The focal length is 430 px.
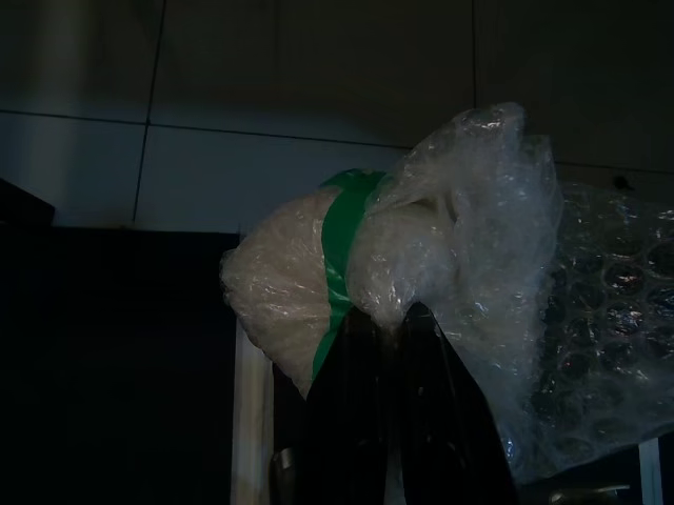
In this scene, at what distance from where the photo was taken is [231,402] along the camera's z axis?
659 millimetres

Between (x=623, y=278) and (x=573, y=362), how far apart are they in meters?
0.029

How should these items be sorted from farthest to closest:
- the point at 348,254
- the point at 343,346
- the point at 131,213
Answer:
the point at 131,213 > the point at 348,254 > the point at 343,346

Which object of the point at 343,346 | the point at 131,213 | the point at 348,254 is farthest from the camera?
the point at 131,213

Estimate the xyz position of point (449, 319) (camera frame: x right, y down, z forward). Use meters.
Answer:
(0.028, 0.018, 0.112)

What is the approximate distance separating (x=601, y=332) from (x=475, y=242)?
0.166ft

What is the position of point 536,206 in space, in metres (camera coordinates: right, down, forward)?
(0.053, -0.012, 0.116)

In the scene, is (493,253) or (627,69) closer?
(493,253)

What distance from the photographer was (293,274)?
0.125 m

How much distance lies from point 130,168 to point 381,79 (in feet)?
1.631

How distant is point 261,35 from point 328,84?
0.162 m

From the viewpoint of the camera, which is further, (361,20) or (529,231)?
(361,20)

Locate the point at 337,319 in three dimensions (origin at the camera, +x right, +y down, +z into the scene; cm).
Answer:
(-0.2, 1.8, 11.4)

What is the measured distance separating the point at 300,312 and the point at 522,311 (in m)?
0.062

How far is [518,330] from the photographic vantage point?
0.117 meters

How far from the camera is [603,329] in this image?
124 millimetres

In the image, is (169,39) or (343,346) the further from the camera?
(169,39)

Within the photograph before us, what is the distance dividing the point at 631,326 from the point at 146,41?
2.998ft

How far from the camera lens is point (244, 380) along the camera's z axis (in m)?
0.668

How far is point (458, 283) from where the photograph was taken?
4.37 inches

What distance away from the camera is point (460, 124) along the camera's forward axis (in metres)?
0.119

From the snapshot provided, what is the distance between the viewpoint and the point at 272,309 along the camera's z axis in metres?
0.127

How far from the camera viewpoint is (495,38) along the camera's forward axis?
87.7cm
